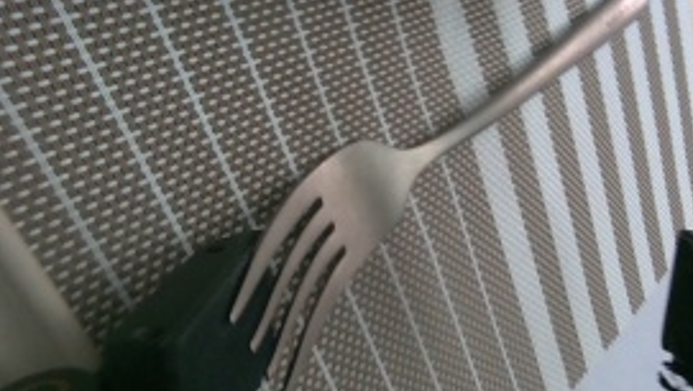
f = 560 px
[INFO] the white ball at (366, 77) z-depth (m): no white ball in this image
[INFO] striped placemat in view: yes
